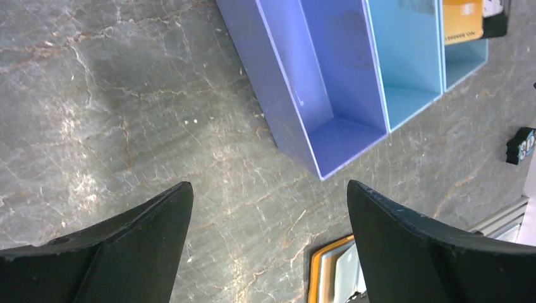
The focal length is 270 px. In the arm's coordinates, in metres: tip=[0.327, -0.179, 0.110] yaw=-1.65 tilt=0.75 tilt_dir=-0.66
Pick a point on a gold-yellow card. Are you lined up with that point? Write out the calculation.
Gold-yellow card: at (466, 20)
Going straight down, the gripper lands at: (215, 145)
Gap right in the image ≈ 0.206 m
Gap up in the image ≈ 0.104 m
Image right, in the arm's axes = (cos(yaw), sin(yaw)) = (cos(-1.65), sin(-1.65)) = (-0.079, -0.997)
Image up, in the arm's axes = (-sin(yaw), cos(yaw)) = (0.997, -0.079)
Move = gap right × image right + gap up × image up = 0.206 × (-0.079, -0.997) + 0.104 × (0.997, -0.079) = (0.087, -0.214) m
Goal = tip + move = (0.327, -0.179) + (0.087, -0.214) = (0.414, -0.393) m
Length of the move = √(0.087² + (-0.214)²) = 0.231 m
Lined up (within 0.02 m)? 0.231 ≥ 0.02, so no
